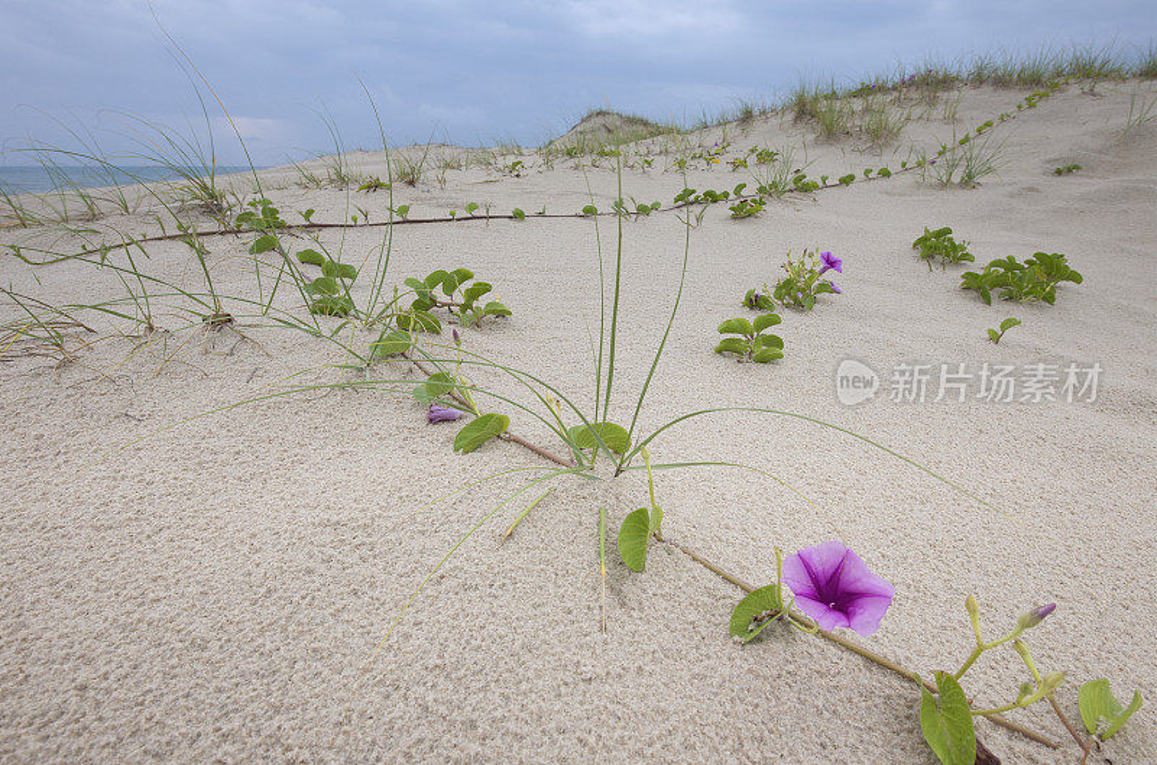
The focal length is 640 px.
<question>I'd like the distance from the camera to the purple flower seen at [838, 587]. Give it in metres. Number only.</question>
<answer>0.351</answer>
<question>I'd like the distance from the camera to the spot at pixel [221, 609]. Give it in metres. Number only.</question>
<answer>0.356</answer>
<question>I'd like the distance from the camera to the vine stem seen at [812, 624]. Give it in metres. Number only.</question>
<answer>0.363</answer>
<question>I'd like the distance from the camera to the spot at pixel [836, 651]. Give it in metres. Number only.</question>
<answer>0.355</answer>
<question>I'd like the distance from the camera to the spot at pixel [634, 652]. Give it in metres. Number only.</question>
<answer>0.347</answer>
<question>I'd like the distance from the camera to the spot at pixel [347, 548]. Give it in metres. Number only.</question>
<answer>0.394</answer>
